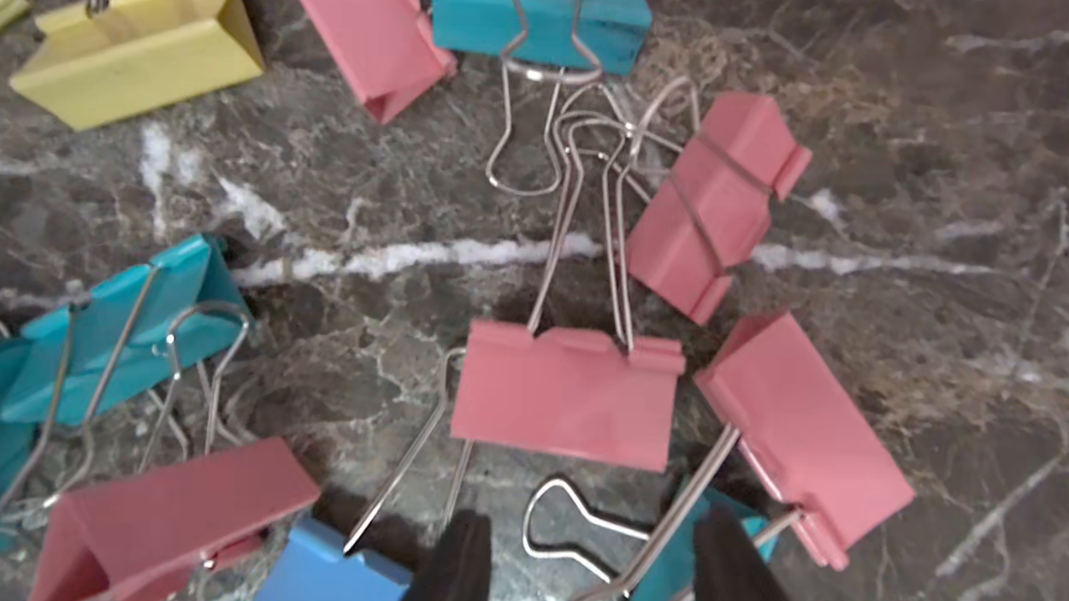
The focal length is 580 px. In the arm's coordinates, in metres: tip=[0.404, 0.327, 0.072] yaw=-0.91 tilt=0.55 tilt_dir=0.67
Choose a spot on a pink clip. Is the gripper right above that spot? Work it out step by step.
Pink clip: pixel (568, 398)
Spot straight below the gripper: (587, 466)
Error right in the picture ≈ -0.004 m
Error up in the picture ≈ 0.014 m
Picture right, in the arm's axes = (cos(yaw), sin(yaw)) = (cos(-0.91), sin(-0.91)) = (0.614, -0.790)
Picture up, in the arm's axes = (-sin(yaw), cos(yaw)) = (0.790, 0.614)
Move = error right × picture right + error up × picture up = -0.004 × (0.614, -0.790) + 0.014 × (0.790, 0.614) = (0.009, 0.012) m
Target = tip + move = (0.404, 0.327) + (0.009, 0.012) = (0.413, 0.339) m
Length of the move = √(0.009² + 0.012²) = 0.015 m
Lined up (within 0.02 m)? 0.015 < 0.02, so yes
